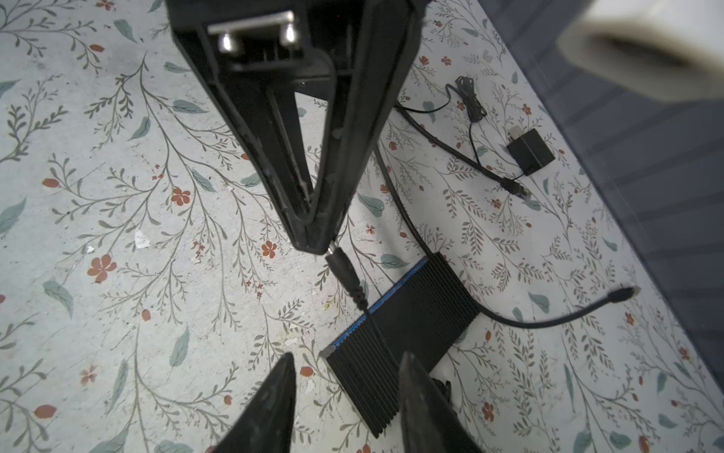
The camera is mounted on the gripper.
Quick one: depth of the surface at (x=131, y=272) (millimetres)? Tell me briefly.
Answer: 200 mm or so.
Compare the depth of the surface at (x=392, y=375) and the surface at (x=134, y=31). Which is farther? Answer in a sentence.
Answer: The surface at (x=134, y=31) is farther.
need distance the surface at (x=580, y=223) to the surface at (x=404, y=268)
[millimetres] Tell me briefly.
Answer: About 286 mm.
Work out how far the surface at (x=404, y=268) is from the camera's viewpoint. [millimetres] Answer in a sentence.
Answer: The surface at (x=404, y=268) sits about 264 mm away.
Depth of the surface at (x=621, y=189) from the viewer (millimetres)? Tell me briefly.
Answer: Around 393 mm.
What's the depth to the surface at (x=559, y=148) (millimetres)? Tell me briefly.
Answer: Roughly 391 mm.
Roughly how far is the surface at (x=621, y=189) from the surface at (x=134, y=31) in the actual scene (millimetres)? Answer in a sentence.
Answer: They're about 669 mm apart.
